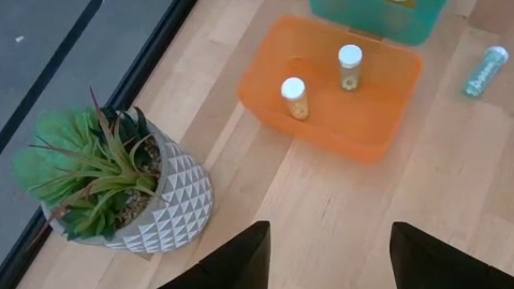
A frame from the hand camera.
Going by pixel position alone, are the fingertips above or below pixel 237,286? Above
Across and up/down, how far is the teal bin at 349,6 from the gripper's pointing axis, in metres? right: 0.055, then up: 0.116
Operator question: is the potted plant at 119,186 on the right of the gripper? No
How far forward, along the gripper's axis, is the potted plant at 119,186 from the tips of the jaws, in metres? 0.178
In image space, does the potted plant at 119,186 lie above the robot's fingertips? Yes
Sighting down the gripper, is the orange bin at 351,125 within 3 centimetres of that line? No
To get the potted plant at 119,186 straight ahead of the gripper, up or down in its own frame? down
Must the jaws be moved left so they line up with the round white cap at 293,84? Yes
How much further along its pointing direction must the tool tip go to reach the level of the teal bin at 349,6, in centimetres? 40.1
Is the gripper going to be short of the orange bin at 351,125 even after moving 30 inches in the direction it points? No
